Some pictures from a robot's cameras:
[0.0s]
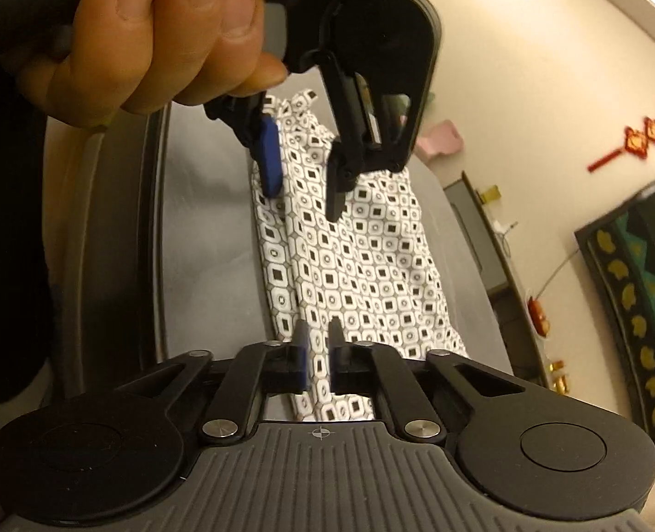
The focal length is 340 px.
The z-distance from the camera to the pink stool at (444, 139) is 2.1 meters.
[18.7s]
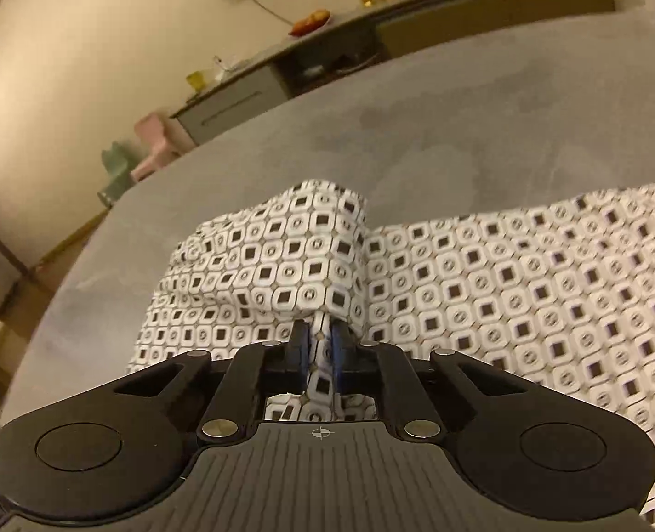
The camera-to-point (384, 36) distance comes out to 1.2 meters.
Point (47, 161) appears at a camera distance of 2.1 meters.
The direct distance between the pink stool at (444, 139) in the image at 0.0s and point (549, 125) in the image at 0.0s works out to 0.7 meters.
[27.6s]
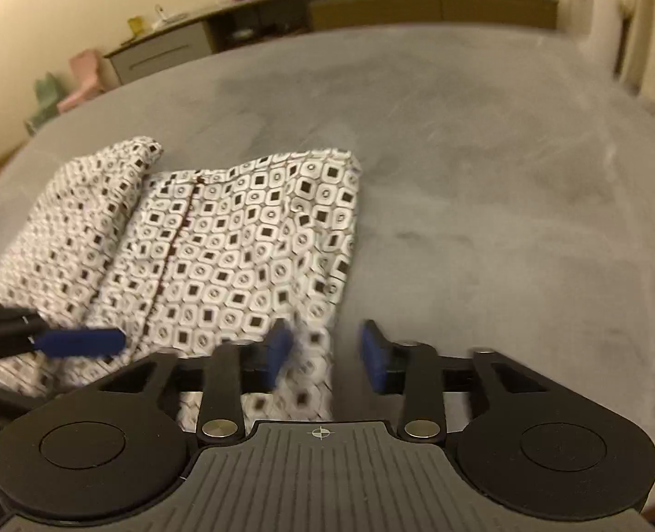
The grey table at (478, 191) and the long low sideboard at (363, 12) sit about 1.3 meters from each other.
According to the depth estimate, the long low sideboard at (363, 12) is 1.1 meters from the camera.
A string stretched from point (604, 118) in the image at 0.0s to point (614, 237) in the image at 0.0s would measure 0.7 meters.
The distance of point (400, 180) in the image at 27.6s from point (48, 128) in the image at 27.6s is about 0.8 meters.
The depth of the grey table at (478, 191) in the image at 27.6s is 0.2 meters.
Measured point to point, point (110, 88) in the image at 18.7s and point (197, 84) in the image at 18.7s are 0.7 meters apart.
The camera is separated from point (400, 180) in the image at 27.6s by 0.2 meters.
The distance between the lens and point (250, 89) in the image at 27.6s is 0.4 meters.
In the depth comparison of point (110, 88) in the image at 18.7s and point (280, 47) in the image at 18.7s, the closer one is point (280, 47) in the image at 18.7s.
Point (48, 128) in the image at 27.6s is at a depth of 0.6 meters.
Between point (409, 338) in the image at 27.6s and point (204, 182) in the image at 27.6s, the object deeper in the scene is point (204, 182) in the image at 27.6s.
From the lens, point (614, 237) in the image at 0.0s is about 1.3 meters away.
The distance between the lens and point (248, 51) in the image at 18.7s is 1.6 meters.
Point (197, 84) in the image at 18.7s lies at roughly 1.7 meters from the camera.
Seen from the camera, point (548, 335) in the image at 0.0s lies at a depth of 1.5 meters.
